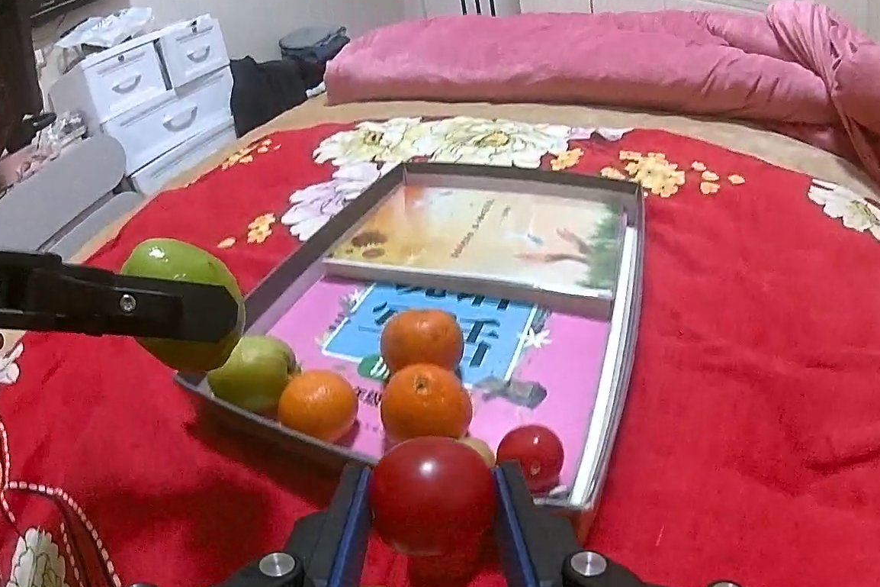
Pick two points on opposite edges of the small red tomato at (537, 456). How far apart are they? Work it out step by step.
Real size ≈ 2.9 cm
Edge pixels: (509, 431), (560, 477)
Size in pixels = √((560 − 509)² + (477 − 431)²) = 69 px
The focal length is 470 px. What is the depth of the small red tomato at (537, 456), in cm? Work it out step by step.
Distance = focal length × real size ÷ size in pixels = 470 × 2.9 ÷ 69 = 19.8 cm
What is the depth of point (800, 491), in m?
0.168
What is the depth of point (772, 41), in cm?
61.9
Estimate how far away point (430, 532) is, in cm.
10.3
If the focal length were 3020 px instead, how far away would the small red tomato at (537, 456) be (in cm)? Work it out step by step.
Distance = focal length × real size ÷ size in pixels = 3020 × 2.9 ÷ 69 = 126.9 cm
